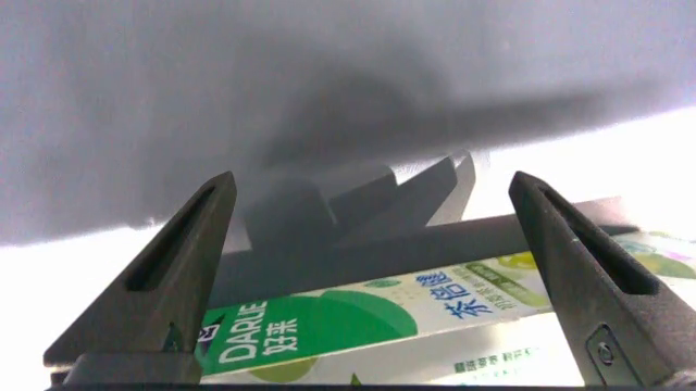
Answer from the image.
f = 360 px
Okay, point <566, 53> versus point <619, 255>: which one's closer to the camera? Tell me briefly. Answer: Of point <566, 53> and point <619, 255>, the shallower in depth is point <619, 255>.
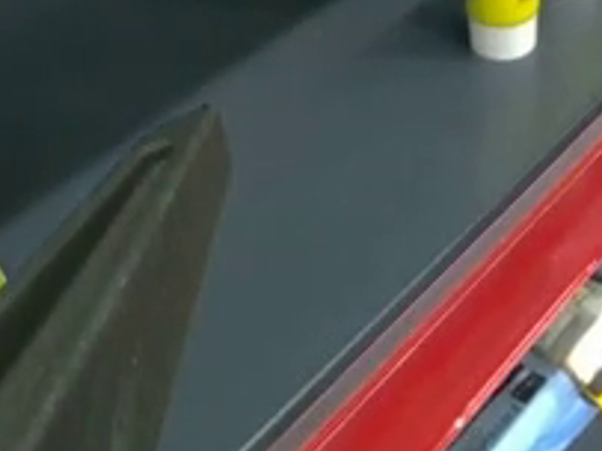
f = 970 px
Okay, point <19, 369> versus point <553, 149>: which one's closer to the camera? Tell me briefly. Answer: Of point <19, 369> and point <553, 149>, the shallower in depth is point <19, 369>.
